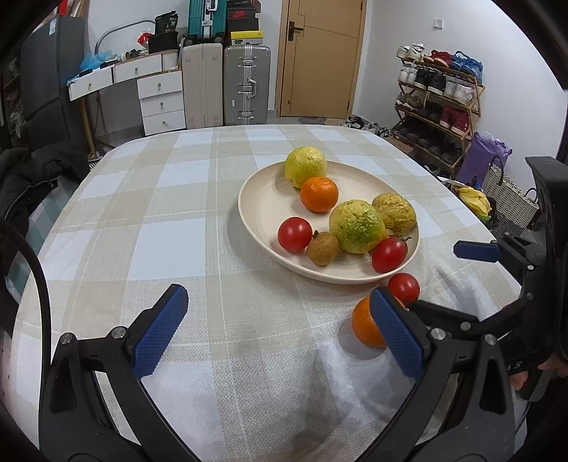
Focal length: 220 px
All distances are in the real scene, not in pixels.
1. Between the point at (323, 372) and the point at (213, 337), what's the distance?
About 8.8 cm.
2. How far back is the point at (120, 146) relative to the point at (323, 372), as seen by the camera?
About 30.2 cm.
3. what depth is the point at (361, 377) at
About 12.7 cm.
